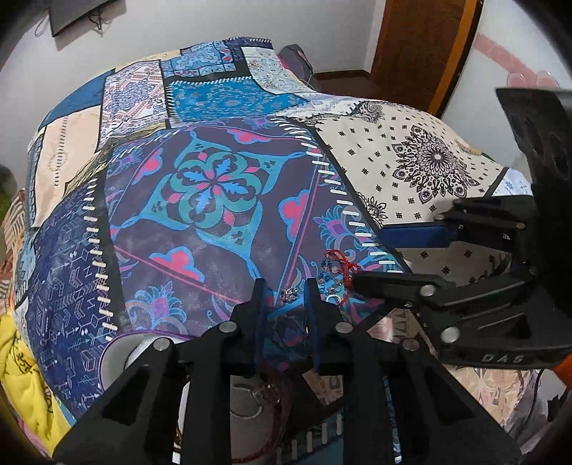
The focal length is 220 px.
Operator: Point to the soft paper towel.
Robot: I can't spot any soft paper towel.
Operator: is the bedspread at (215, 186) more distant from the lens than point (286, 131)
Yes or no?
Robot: no
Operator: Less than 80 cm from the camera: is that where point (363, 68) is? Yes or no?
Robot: no
